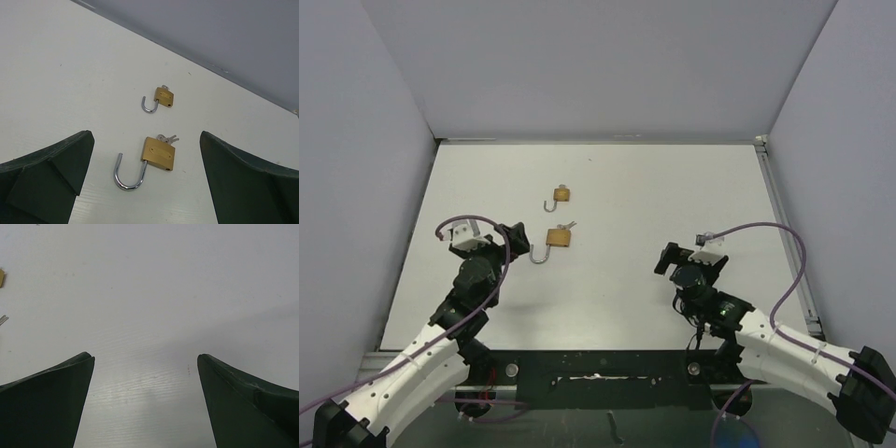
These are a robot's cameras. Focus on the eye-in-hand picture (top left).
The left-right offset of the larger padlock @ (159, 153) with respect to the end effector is 2 centimeters right.
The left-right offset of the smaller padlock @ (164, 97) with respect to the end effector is 3 centimeters right.
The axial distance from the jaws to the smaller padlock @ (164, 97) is 24 centimeters.
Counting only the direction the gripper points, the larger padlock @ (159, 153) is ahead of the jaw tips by 8 centimeters.
